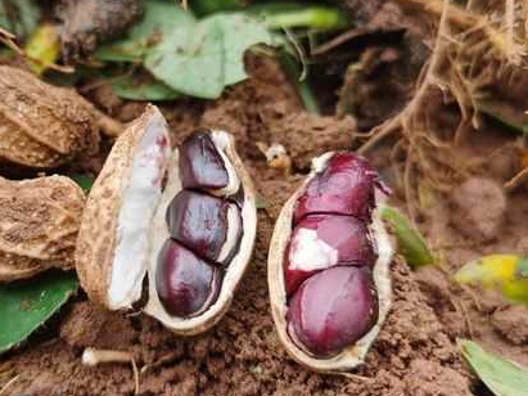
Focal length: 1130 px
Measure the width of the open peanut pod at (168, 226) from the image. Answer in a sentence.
My estimate is 0.032 meters.
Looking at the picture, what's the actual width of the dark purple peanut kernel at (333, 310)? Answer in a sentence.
My estimate is 0.014 meters.
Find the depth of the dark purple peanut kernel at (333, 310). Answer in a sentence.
It's 0.199 meters away.
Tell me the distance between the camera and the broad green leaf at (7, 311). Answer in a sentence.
I'd say 0.217 meters.
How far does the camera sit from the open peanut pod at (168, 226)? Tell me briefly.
Around 0.218 meters.
